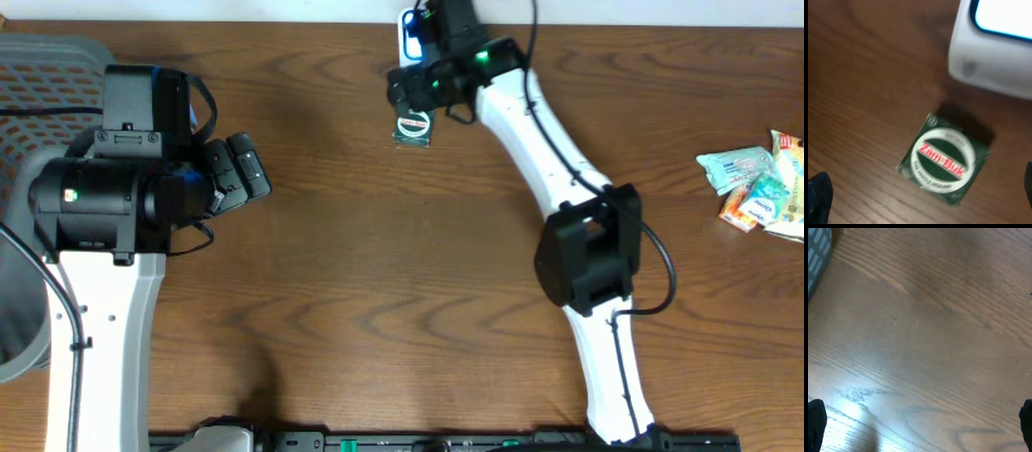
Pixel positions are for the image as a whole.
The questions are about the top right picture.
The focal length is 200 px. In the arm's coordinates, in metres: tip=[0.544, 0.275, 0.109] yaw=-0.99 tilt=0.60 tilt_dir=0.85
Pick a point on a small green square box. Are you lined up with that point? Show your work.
Small green square box: at (946, 158)
Where the gripper would land if lowered vertically: (940, 165)
Gap right in the picture ≈ 0.005 m
Gap up in the picture ≈ 0.006 m
Picture right, in the arm's axes = (cos(yaw), sin(yaw)) = (cos(-0.99), sin(-0.99)) = (0.549, -0.836)
Picture up, in the arm's axes = (-sin(yaw), cos(yaw)) = (0.836, 0.549)
Move = gap right × picture right + gap up × picture up = 0.005 × (0.549, -0.836) + 0.006 × (0.836, 0.549) = (0.008, -0.001) m
Target = tip + move = (0.544, 0.275) + (0.008, -0.001) = (0.552, 0.274) m
Length of the move = √(0.008² + (-0.001)²) = 0.008 m
Lined up (within 0.02 m)? 0.008 < 0.02, so yes
